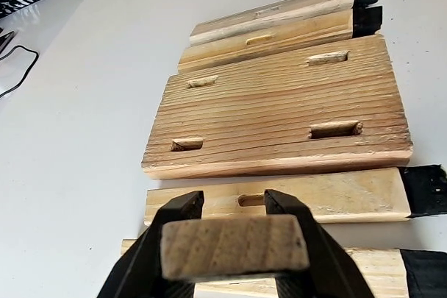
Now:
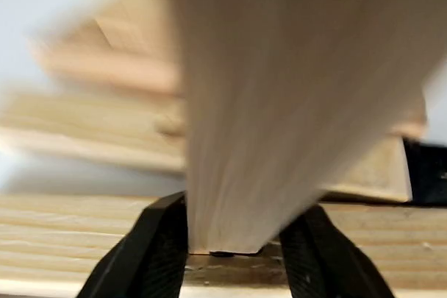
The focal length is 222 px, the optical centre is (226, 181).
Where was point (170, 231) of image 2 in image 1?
on the gripper
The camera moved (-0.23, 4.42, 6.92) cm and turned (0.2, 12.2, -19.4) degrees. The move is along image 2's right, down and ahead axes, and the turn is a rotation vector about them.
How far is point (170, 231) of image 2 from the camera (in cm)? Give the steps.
Match in image 1: it moves with the camera, so can't triangulate
Depth ~ 6.8 cm
